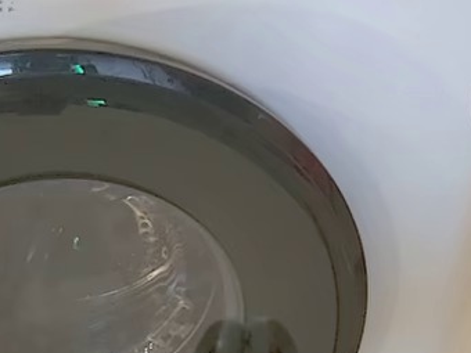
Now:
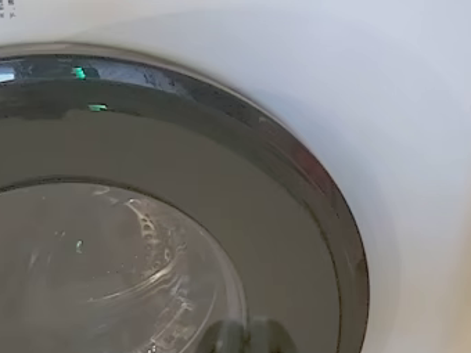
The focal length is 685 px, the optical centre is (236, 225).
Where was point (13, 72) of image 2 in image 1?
[11, 67]
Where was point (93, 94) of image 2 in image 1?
[91, 90]
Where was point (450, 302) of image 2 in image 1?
[448, 302]
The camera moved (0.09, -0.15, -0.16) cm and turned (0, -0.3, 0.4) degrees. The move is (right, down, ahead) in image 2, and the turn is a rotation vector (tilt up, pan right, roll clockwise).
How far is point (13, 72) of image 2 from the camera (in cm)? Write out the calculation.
Match in image 1: (11, 67)
Lens distortion: small
Without the rotation = (11, 67) rotated by (0, 0.3, -0.4) degrees = (14, 69)
Parallax in y = 69 - 72 = -3 px, too small to triangulate
Depth by eye: about 40.4 cm
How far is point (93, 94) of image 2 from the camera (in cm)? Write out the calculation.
Match in image 1: (91, 90)
Lens distortion: small
Without the rotation = (91, 90) rotated by (0, 0.3, -0.4) degrees = (94, 91)
Parallax in y = 91 - 94 = -3 px, too small to triangulate
Depth by eye: about 42.4 cm
